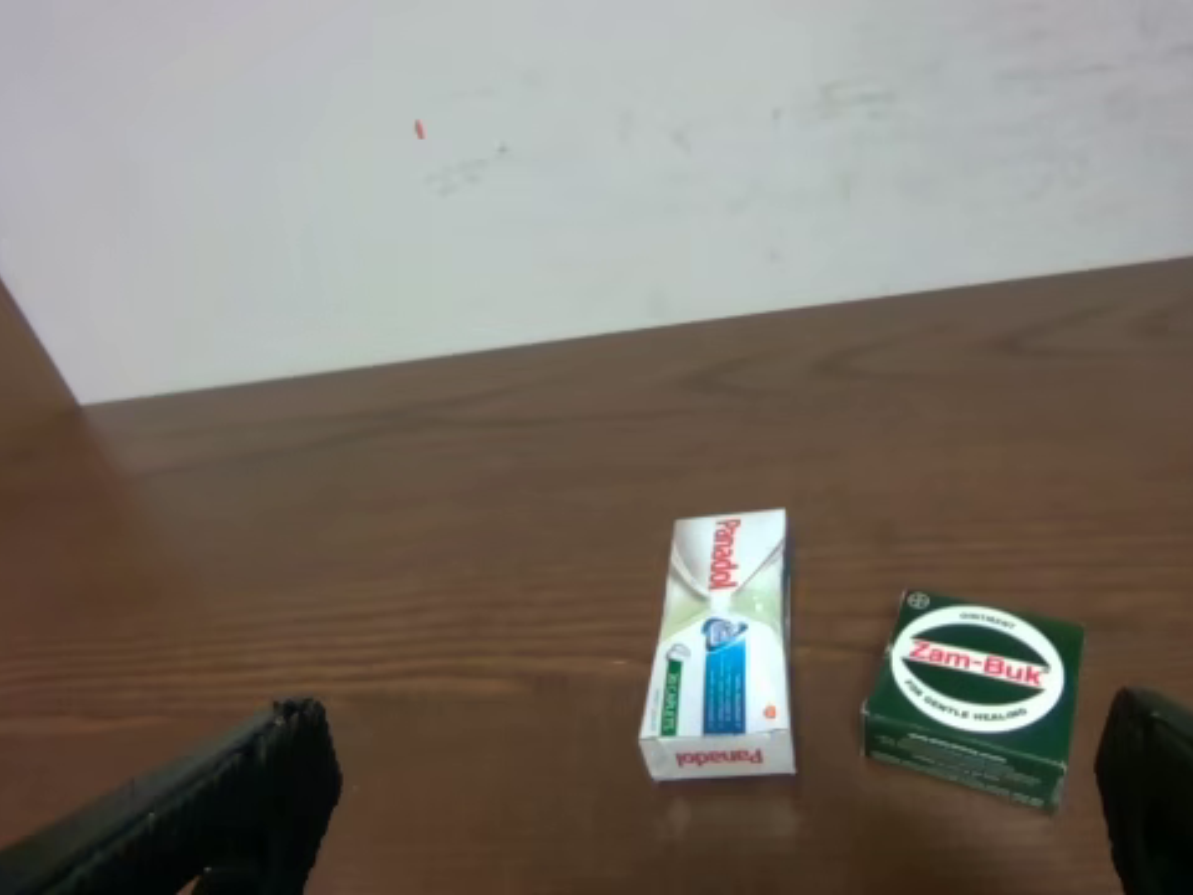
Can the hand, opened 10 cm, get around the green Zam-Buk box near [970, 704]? yep
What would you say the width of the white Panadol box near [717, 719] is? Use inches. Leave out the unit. 1.9
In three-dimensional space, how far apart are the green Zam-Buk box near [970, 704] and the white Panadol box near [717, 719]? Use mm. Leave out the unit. 82
